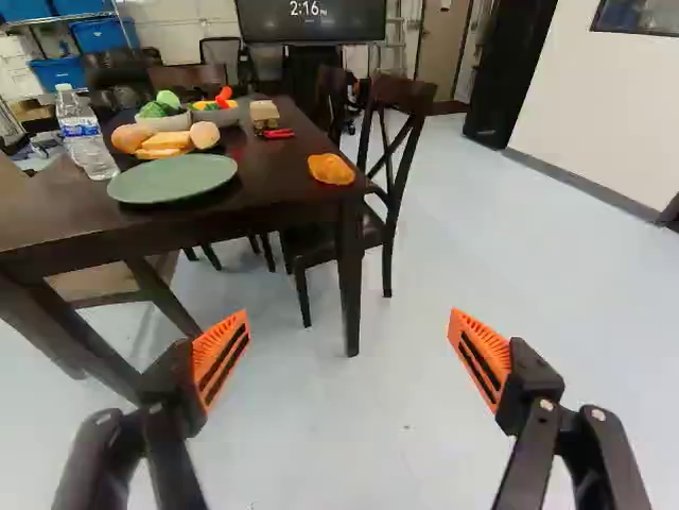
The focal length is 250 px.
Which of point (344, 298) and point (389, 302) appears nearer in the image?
point (344, 298)

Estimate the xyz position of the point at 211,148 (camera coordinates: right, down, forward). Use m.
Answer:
(-0.401, -0.338, 0.733)

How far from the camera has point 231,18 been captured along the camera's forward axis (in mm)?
3058

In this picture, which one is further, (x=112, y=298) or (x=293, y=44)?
(x=293, y=44)

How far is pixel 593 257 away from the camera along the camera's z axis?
57.46 inches

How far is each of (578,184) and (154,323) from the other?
3.19m

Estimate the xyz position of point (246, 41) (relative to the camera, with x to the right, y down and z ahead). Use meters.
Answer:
(-1.089, -2.354, 2.643)

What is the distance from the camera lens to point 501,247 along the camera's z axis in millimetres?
1531

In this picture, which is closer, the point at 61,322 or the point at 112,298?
the point at 61,322

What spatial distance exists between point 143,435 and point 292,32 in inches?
142.10

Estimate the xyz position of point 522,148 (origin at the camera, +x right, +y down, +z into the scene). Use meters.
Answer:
(1.791, -1.204, 2.600)

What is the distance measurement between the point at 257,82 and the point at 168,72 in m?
2.42

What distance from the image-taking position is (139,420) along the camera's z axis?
10.1 centimetres

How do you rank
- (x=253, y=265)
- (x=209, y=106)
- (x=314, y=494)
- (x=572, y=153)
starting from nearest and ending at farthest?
(x=314, y=494)
(x=209, y=106)
(x=253, y=265)
(x=572, y=153)

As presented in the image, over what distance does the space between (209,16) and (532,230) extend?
13.845 ft

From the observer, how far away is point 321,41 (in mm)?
2719

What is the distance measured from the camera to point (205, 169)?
589 mm

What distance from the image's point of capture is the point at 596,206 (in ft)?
6.29

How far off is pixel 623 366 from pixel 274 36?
3771 millimetres

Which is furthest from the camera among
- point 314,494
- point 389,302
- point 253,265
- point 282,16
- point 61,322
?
point 282,16

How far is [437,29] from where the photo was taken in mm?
4052

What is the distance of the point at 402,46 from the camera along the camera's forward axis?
4.02 metres

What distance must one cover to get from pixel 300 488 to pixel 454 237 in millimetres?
1450
